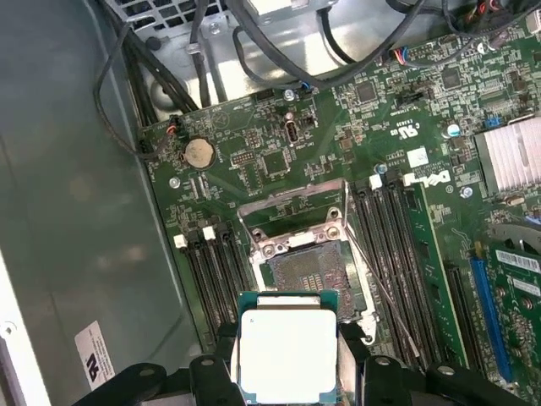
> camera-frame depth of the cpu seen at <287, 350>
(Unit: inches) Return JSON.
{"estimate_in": 5.6}
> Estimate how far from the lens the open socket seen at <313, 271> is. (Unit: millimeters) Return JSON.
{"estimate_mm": 238}
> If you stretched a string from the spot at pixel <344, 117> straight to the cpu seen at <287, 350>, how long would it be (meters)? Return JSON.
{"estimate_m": 0.160}
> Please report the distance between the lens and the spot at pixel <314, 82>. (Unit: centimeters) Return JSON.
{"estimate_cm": 20.8}
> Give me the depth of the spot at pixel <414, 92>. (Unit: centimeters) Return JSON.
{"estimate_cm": 22.9}
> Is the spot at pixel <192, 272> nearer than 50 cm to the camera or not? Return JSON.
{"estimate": true}
